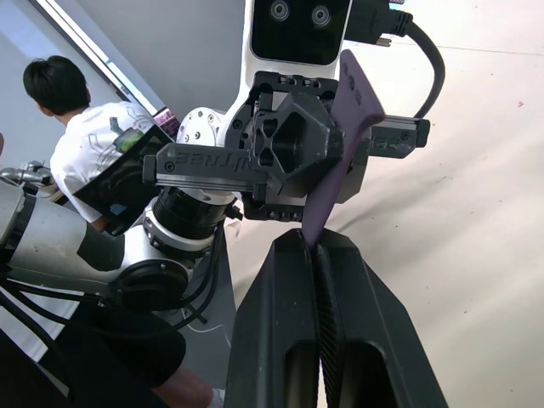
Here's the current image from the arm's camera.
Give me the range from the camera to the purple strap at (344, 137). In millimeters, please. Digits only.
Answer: 76
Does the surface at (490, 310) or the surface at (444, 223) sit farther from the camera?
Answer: surface at (444, 223)
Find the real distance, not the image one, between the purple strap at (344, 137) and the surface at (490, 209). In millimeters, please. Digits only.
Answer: 220
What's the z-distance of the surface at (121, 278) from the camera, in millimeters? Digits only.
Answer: 282
